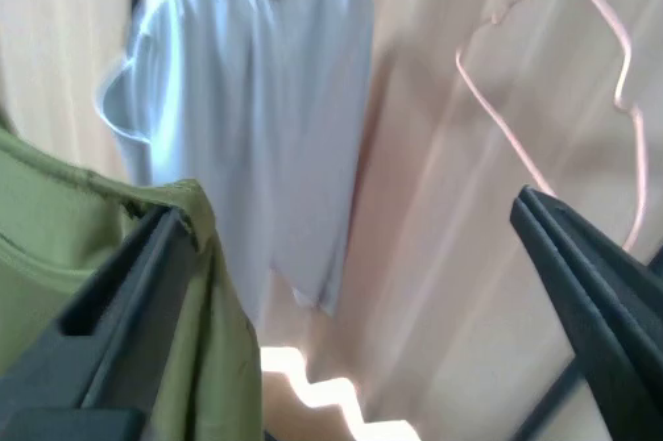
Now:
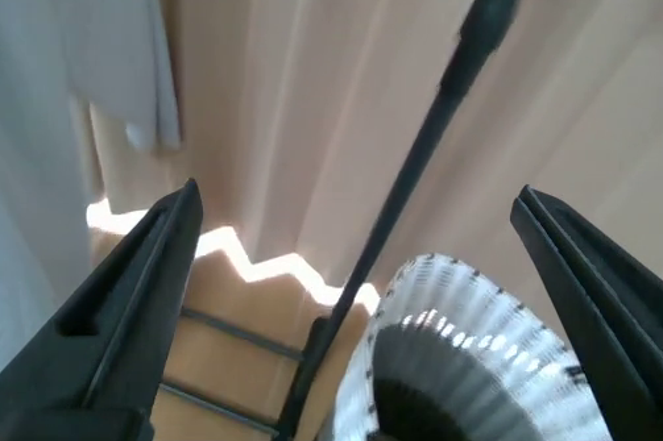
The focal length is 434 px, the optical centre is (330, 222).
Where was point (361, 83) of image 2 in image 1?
[495, 282]
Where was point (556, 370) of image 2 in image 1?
out of view
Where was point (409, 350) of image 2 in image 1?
out of view
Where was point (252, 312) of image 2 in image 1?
out of view
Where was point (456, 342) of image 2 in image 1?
out of view
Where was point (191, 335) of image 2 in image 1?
out of view
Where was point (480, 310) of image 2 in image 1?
out of view
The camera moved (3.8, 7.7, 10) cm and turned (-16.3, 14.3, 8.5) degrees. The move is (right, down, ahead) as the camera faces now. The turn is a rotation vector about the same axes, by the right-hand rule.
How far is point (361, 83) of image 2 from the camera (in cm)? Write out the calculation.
In image 1: (495, 282)
Lens distortion: small
With the camera's turn undone = (495, 282) rotated by (16.3, -14.3, -8.5) degrees = (378, 142)
Disparity in y = 142 - 83 = 59 px
Pixels from centre = 142 - 222 = -80 px
Depth = (focal length × move down - pixels from centre × move ahead) / disparity = (434 × 7.7 - (-80) × 10) / 59 = (3341.8 - (-800)) / 59 = 4141.8 / 59 = 70.2 cm
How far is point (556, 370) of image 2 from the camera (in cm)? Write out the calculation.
In image 1: out of view, so can't triangulate
Depth ≈ 56.7 cm
